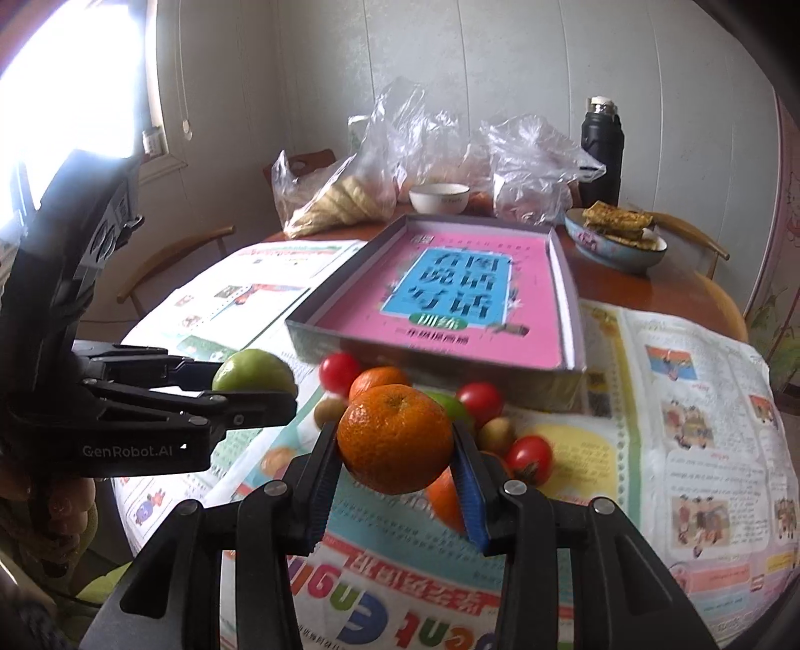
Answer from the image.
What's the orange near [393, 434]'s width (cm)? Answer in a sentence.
For the orange near [393, 434], the width is 4.0 cm.

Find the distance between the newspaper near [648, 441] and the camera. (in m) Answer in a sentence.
From the viewpoint of this photo, the newspaper near [648, 441] is 0.157 m away.

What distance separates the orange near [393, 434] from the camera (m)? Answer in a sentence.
The orange near [393, 434] appears at a camera distance of 0.099 m.

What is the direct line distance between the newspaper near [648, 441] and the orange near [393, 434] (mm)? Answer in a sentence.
The orange near [393, 434] lies at a distance from the newspaper near [648, 441] of about 194 mm.

